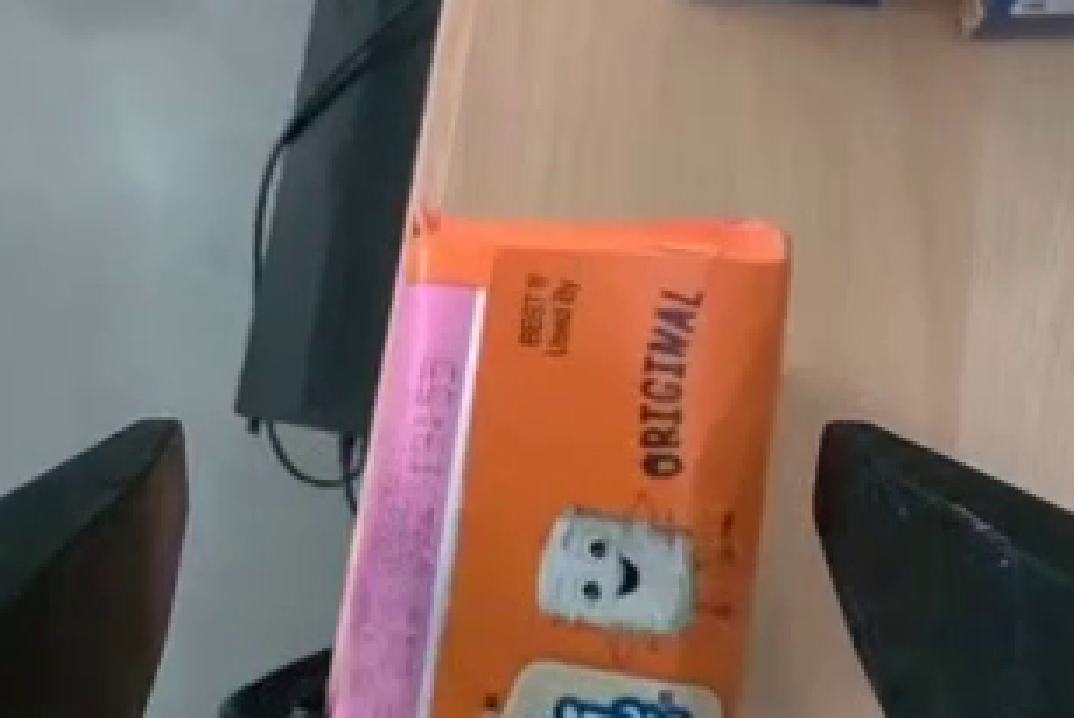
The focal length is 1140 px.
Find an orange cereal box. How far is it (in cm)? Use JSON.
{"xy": [540, 632], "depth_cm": 10.2}
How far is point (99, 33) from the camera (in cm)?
148.7
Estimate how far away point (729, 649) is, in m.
0.101
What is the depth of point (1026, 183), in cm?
21.2
